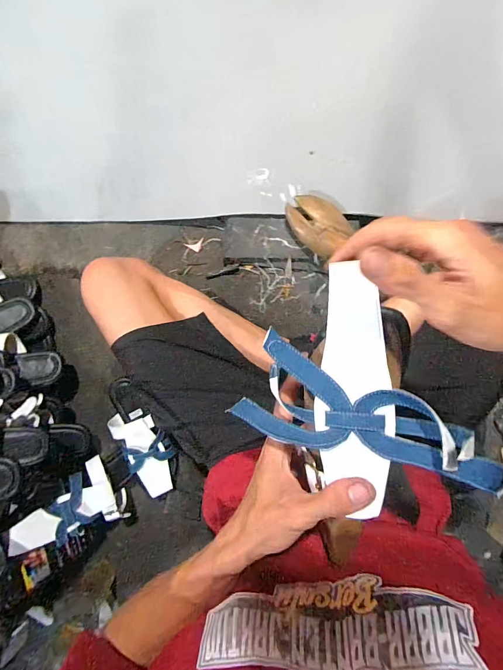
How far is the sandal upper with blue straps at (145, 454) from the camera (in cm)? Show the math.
Edges: (117, 413), (172, 490)
Actual size: about 17.7 cm
Size in pixels = sqrt((172 - 117)^2 + (490 - 413)^2) = 95 px
Focal length: about 330 px
Depth = focal length * actual size / size in pixels = 330 * 17.7 / 95 = 61.5 cm
